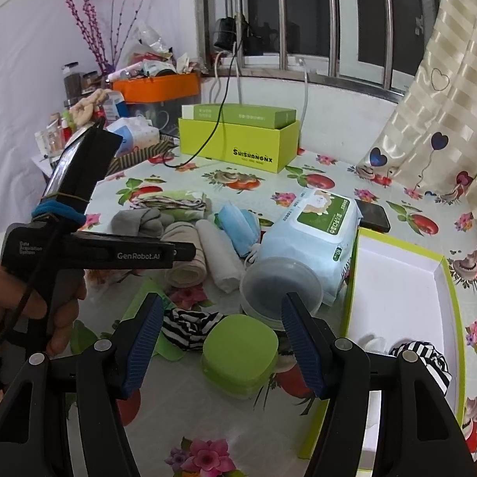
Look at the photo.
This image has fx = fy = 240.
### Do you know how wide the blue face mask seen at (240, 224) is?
4.4 cm

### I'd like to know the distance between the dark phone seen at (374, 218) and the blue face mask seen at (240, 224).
24.3 cm

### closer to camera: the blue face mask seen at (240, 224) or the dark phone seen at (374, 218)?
the blue face mask

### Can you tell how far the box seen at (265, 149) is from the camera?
47.5 cm

